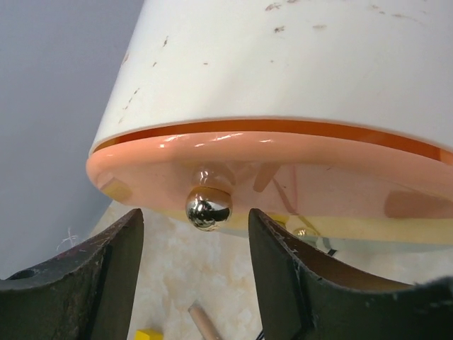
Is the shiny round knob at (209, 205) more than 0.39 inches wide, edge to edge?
yep

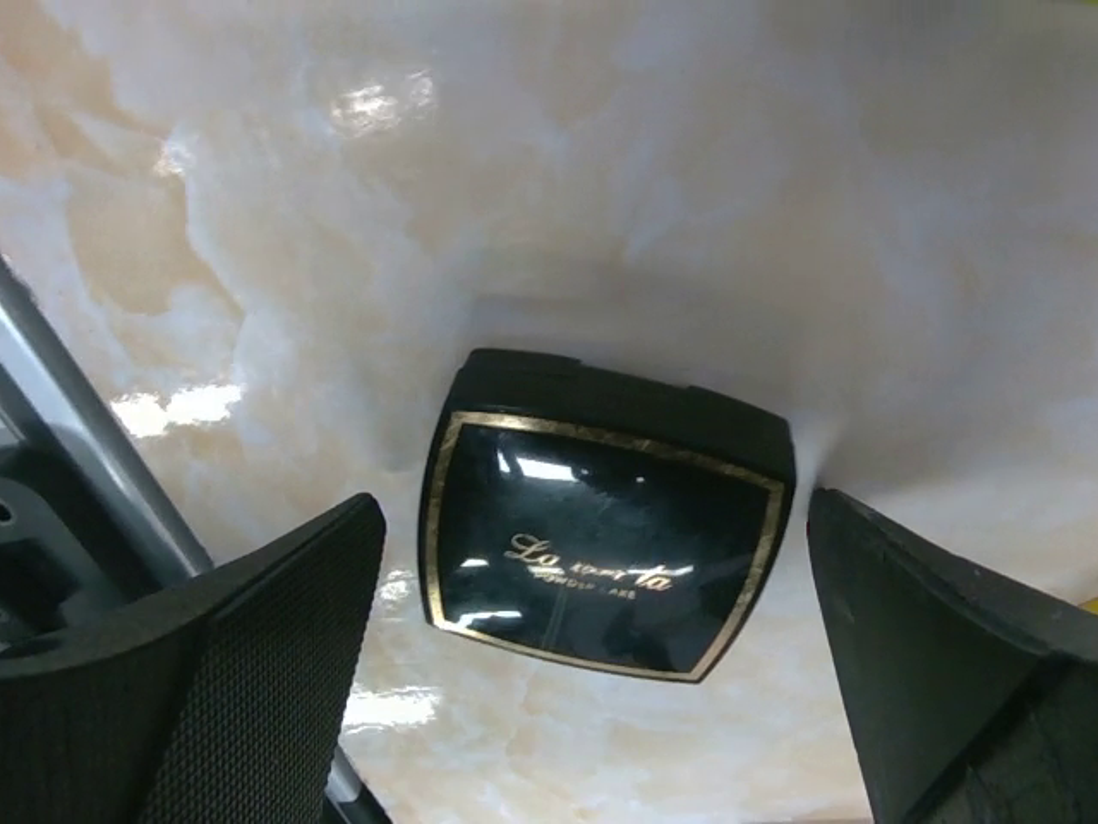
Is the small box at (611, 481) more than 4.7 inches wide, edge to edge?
nope

